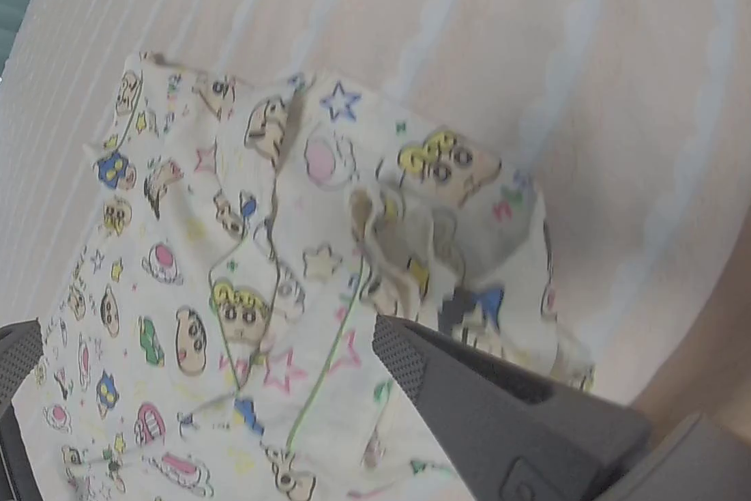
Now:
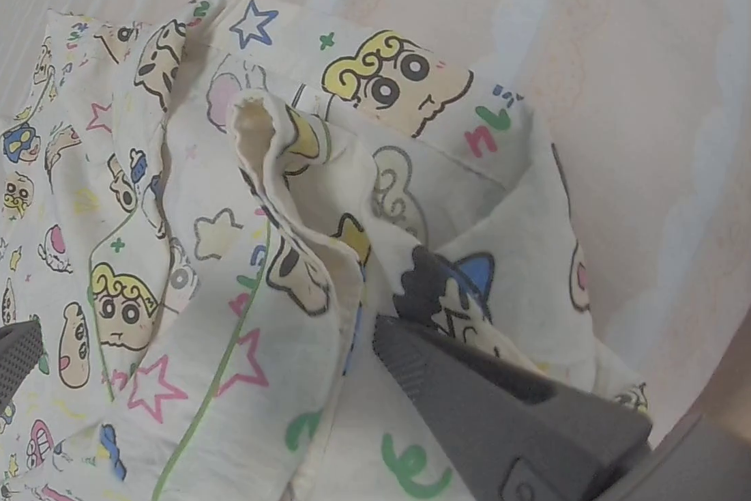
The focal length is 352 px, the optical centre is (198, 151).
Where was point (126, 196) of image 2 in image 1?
[233, 226]
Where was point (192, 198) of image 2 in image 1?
[300, 237]
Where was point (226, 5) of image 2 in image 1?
[316, 82]
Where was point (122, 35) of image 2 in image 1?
[217, 89]
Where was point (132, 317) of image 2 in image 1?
[250, 320]
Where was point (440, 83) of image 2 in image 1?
[479, 169]
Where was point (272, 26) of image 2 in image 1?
[356, 106]
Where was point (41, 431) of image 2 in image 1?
[149, 411]
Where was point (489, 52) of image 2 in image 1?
[514, 145]
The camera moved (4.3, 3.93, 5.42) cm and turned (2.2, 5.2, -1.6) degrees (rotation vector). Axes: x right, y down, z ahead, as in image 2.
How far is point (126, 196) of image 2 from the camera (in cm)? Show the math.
Same point in image 1: (233, 226)
Lens distortion: small
Without the rotation = (233, 226) rotated by (-2.2, -5.2, 1.6) degrees = (199, 240)
Shift in x = 199 - 126 = 73 px
Pixels from centre = 199 - 198 = 1 px
Depth = (focal length * move right - pixels from centre * move ahead) / shift = (352 * 4.3 - 1 * 5.42) / 73 = (1513.6 - 5.42) / 73 = 1508.18 / 73 = 20.7 cm
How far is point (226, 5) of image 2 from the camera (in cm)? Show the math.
Same point in image 1: (316, 82)
Lens distortion: small
Without the rotation = (316, 82) rotated by (-2.2, -5.2, 1.6) degrees = (282, 100)
Shift in y = 100 - 5 = 95 px
Pixels from centre = 100 - 151 = -51 px
Depth = (focal length * move down - pixels from centre * move ahead) / shift = (352 * 3.93 - (-51) * 5.42) / 95 = (1383.36 - (-276.42)) / 95 = 1659.78 / 95 = 17.5 cm
